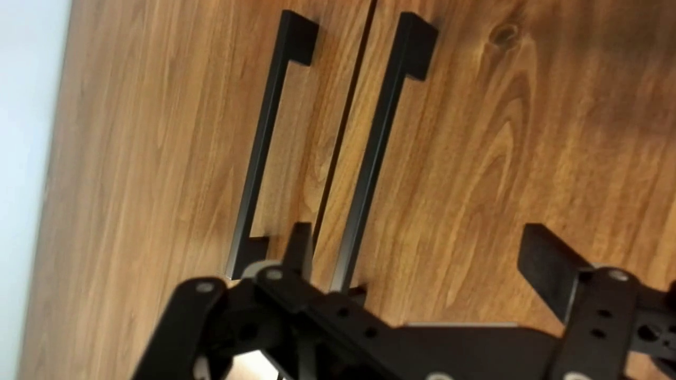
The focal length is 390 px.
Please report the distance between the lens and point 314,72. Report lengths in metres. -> 0.322 metres.
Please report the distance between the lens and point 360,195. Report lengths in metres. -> 0.250 metres.
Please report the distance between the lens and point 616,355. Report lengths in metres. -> 0.076 metres.
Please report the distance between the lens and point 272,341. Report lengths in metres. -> 0.117 metres.
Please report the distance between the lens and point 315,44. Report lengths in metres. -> 0.322 metres.
